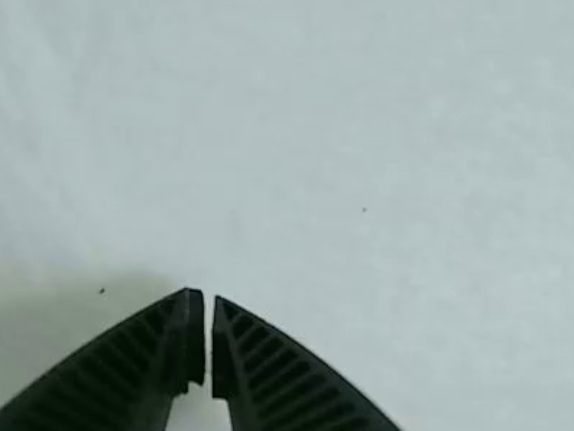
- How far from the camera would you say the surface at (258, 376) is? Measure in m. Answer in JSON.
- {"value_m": 0.103}
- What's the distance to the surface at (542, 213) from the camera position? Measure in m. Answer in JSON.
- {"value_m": 0.146}
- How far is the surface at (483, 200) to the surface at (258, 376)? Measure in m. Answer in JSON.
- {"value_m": 0.069}
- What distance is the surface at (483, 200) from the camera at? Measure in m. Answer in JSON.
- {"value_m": 0.144}
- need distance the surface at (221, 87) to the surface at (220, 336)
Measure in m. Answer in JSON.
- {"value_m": 0.052}
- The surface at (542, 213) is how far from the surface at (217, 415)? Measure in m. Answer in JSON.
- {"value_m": 0.082}
